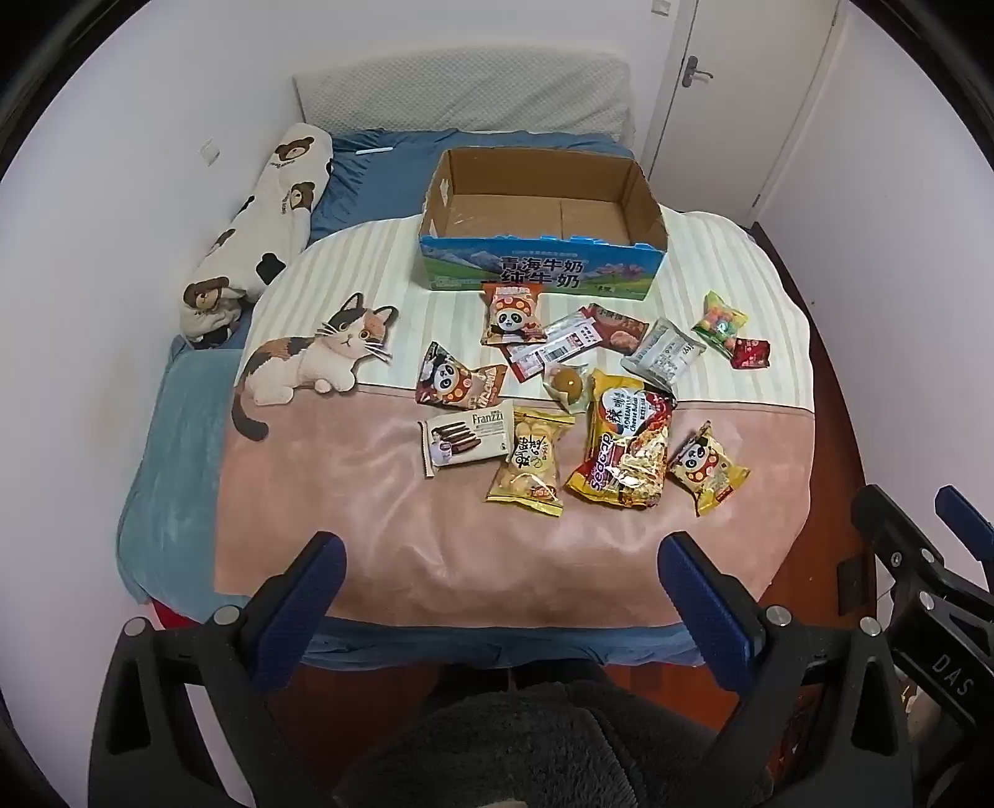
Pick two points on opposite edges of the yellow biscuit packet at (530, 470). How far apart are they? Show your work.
Actual size ≈ 12.6 cm
Opposite edges: (523, 505), (544, 410)
Apparent size = √((544 − 523)² + (505 − 410)²) = 97 px
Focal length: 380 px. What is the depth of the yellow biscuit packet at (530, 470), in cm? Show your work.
Distance from the camera = focal length × actual size ÷ apparent size = 380 × 12.6 ÷ 97 = 49.4 cm
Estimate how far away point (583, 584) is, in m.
0.438
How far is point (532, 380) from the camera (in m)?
0.512
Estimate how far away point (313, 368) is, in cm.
49.3
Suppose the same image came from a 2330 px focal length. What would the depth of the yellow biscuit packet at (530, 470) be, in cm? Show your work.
Distance from the camera = focal length × actual size ÷ apparent size = 2330 × 12.6 ÷ 97 = 302.7 cm
